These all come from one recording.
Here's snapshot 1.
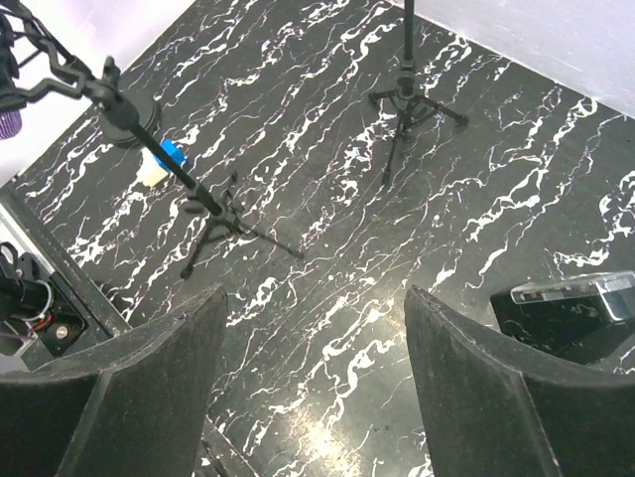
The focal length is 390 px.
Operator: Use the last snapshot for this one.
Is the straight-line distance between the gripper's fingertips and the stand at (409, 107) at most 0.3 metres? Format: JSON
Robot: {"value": false}
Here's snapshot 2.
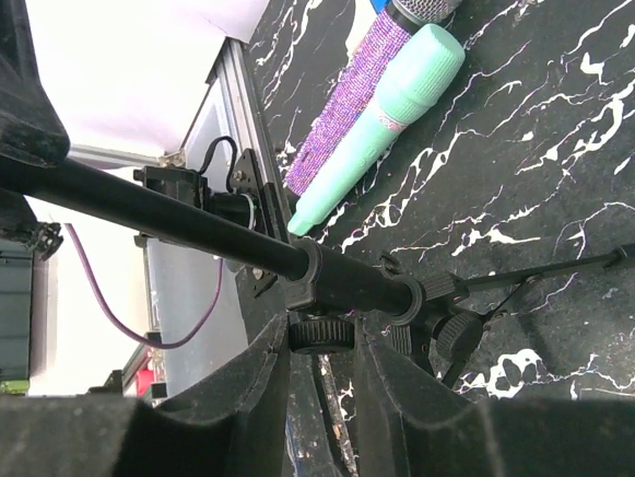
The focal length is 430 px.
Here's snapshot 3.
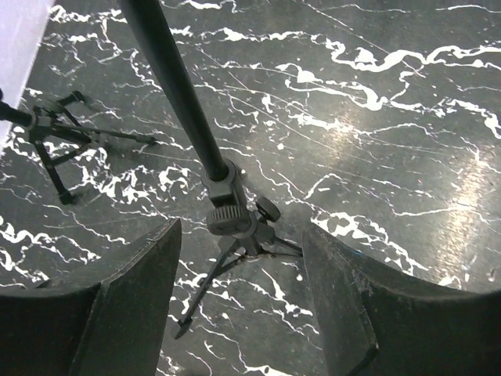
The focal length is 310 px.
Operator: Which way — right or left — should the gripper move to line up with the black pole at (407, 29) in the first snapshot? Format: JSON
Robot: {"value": "right"}
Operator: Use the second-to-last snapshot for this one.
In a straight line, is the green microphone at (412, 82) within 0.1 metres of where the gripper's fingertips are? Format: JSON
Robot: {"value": false}
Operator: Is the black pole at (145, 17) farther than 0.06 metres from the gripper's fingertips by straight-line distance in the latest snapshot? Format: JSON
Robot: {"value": true}
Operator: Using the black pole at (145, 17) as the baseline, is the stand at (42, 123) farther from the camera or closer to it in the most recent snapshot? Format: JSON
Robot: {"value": "farther"}
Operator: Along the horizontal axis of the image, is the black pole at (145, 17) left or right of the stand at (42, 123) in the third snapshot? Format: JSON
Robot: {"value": "right"}
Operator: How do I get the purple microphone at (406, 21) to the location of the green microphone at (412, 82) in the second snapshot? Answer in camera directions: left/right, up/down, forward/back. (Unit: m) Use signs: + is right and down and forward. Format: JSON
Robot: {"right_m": 0.003, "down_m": 0.049, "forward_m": -0.009}
